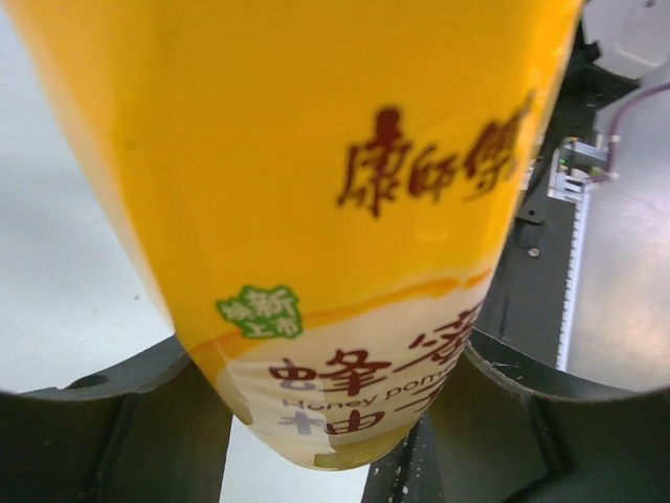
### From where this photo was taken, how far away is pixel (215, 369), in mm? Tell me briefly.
Pixel (215, 369) sits 78mm from the camera.

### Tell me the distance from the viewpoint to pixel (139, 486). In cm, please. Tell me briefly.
The range from the camera to pixel (139, 486) is 7.4cm.

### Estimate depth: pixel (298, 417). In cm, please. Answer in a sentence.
Relative to the camera, pixel (298, 417) sits at a depth of 8.6cm.

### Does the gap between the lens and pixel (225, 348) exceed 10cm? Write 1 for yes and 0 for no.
0

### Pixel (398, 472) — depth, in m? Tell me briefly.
The depth of pixel (398, 472) is 0.359m.

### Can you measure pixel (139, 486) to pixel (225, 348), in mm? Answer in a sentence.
A straight line from pixel (139, 486) to pixel (225, 348) would be 32mm long.

